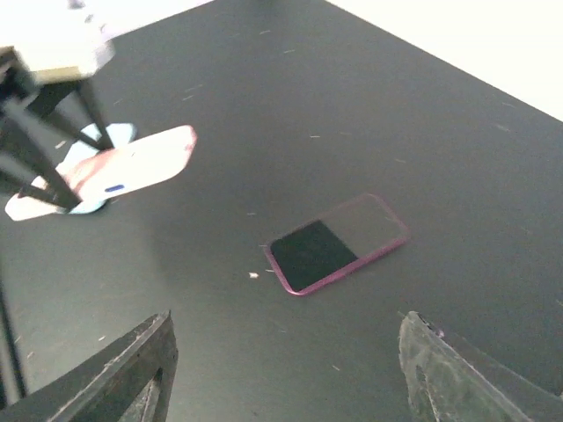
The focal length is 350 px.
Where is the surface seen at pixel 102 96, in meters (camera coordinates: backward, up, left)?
(-0.567, 0.193, 0.292)

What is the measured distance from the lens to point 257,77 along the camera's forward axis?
1.879 ft

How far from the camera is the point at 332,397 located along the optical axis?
29.8 cm

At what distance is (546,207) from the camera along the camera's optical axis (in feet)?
1.308

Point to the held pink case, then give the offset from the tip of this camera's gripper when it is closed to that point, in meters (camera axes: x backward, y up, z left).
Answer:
[142,163], offset (-0.171, 0.071, 0.108)

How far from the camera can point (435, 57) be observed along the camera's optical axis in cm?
58.2

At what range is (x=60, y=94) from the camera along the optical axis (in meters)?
0.249

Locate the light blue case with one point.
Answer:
[113,134]

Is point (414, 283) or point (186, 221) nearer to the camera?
point (414, 283)

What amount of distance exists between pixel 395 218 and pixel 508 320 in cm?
14.6

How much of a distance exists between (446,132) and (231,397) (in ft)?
1.406

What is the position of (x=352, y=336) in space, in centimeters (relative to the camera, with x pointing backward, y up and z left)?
(-32.7, -11.8, -7.1)

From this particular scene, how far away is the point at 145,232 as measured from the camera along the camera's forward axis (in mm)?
408

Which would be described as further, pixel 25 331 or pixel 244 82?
pixel 244 82

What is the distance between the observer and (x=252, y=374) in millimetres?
313

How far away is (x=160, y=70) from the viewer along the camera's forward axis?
0.601 metres

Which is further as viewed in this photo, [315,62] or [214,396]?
[315,62]

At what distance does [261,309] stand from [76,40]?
268 mm

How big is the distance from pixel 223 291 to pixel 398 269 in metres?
0.187
